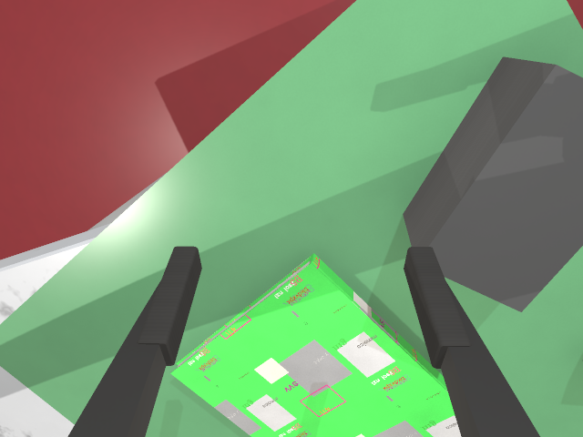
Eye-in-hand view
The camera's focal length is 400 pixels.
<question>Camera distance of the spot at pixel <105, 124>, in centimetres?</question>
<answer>113.4 centimetres</answer>
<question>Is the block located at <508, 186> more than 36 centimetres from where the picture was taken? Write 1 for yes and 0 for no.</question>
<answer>0</answer>
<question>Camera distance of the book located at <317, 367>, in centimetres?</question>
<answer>27.2 centimetres</answer>
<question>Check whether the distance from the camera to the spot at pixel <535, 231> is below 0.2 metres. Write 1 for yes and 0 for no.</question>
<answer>1</answer>
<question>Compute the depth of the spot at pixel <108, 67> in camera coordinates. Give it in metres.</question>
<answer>1.064 metres</answer>
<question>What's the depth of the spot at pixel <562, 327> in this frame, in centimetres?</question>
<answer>24.5 centimetres</answer>
